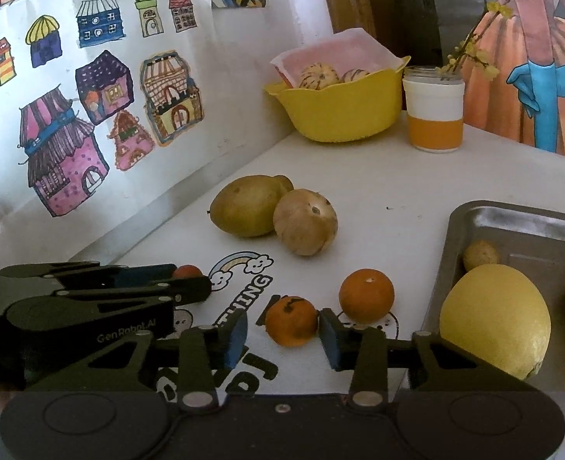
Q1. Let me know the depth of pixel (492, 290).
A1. Depth: 10.2 centimetres.

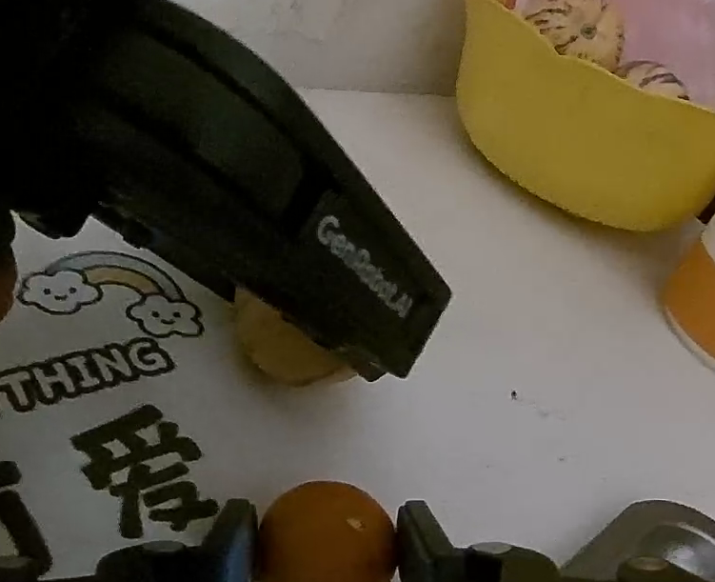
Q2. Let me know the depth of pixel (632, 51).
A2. Depth: 35.3 centimetres.

